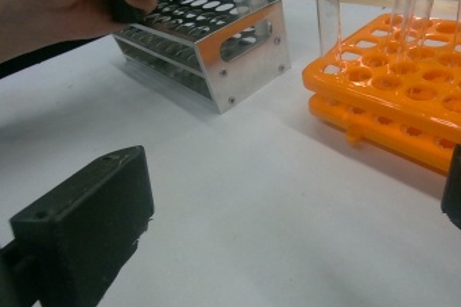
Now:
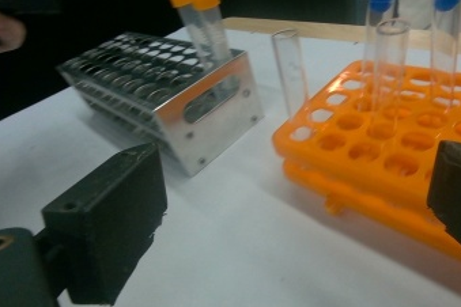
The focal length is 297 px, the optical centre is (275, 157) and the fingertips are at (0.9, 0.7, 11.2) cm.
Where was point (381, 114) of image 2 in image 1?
[406, 55]
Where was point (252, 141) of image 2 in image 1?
[278, 87]
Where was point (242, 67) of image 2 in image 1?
[276, 14]
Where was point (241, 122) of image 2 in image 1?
[269, 69]
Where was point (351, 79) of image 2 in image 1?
[380, 28]
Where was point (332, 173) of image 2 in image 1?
[357, 101]
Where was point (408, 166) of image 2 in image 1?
[428, 93]
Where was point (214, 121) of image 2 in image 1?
[246, 63]
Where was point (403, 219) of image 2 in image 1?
[418, 144]
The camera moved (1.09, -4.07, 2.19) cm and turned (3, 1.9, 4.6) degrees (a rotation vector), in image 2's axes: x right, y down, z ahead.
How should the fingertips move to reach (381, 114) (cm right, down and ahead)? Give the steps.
Match in image 1: (406, 55)
Lens distortion: small
With the camera's turn undone = (406, 55) rotated by (-3, -1.9, -4.6) degrees = (385, 64)
Shift in y = 64 - 114 = -50 px
Pixels from centre = 64 - 157 = -93 px
Depth = (focal length * move down - pixels from centre * move ahead) / shift = (297 * (-4.07) - (-93) * 2.19) / (-50) = (-1208.79 - (-203.67)) / (-50) = -1005.12 / (-50) = 20.1 cm
Right of the camera = (x - centre x) * depth / focal length = (381 - 275) * 20.1 / 297 = 7.2 cm
Down from the camera = (y - centre y) * depth / focal length = (114 - 157) * 20.1 / 297 = -2.9 cm
Offset = (right, down, depth) - fingertips = (7.2, -2.9, 20.1) - (0.9, 0.7, 11.2) = (6.3, -3.6, 8.9) cm
Between the fingers? no
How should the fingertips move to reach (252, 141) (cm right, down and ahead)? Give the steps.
Match in image 1: (278, 87)
Lens distortion: small
With the camera's turn undone = (278, 87) rotated by (-3, -1.9, -4.6) degrees = (263, 104)
Shift in y = 104 - 141 = -37 px
Pixels from centre = 104 - 157 = -53 px
Depth = (focal length * move down - pixels from centre * move ahead) / shift = (297 * (-4.07) - (-53) * 2.19) / (-37) = (-1208.79 - (-116.07)) / (-37) = -1092.72 / (-37) = 29.5 cm
Right of the camera = (x - centre x) * depth / focal length = (252 - 275) * 29.5 / 297 = -2.3 cm
Down from the camera = (y - centre y) * depth / focal length = (141 - 157) * 29.5 / 297 = -1.6 cm
Offset = (right, down, depth) - fingertips = (-2.3, -1.6, 29.5) - (0.9, 0.7, 11.2) = (-3.2, -2.3, 18.3) cm
Between the fingers? no
